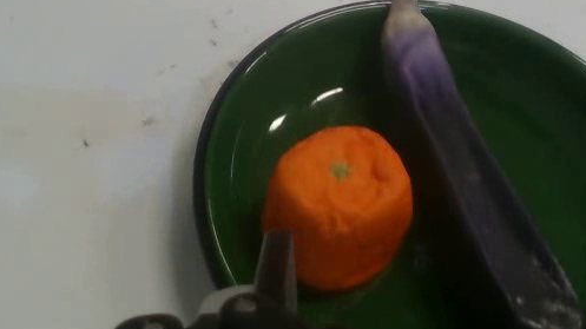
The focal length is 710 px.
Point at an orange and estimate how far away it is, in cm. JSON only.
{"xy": [340, 206], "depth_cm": 27.8}
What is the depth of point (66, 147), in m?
0.331
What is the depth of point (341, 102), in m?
0.367
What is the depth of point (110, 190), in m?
0.322
